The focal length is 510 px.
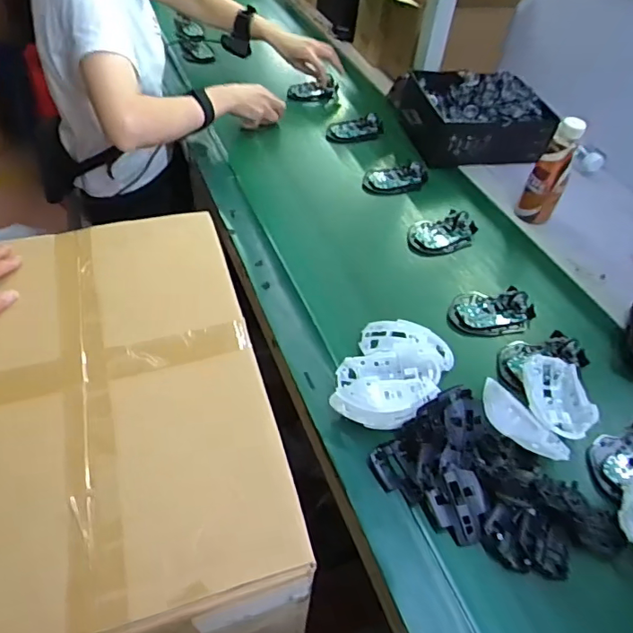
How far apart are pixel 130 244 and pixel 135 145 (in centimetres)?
19.7

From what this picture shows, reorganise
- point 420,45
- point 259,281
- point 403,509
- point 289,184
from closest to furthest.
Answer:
point 403,509
point 259,281
point 289,184
point 420,45

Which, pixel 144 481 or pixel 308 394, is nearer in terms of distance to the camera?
pixel 144 481

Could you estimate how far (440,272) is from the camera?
75.4cm

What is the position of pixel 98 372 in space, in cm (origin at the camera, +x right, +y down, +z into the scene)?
(-22.9, 5.9, 53.7)

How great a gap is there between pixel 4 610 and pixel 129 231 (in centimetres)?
45.0

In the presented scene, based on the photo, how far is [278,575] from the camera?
1.377 ft

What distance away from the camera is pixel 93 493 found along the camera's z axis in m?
0.452

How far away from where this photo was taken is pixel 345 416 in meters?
0.556

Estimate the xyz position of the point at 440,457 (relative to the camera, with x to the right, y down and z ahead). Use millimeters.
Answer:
(125, 143, 517)

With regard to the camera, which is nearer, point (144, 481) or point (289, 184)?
point (144, 481)

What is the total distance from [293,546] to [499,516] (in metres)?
0.206

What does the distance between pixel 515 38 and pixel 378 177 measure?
21.97 inches

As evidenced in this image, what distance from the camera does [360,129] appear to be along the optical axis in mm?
1006

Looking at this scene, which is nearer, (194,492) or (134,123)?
(194,492)

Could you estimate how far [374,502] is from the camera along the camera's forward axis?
0.497 metres

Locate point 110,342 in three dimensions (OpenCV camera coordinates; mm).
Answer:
(-226, 29, 562)

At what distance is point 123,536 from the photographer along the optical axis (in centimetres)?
42.9

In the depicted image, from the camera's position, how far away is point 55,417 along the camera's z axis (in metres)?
0.502

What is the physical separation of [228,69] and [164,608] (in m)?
1.097

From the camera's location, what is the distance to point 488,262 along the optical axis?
0.793 m

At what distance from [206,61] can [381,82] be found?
40.8cm

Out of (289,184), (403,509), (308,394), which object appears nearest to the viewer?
(403,509)
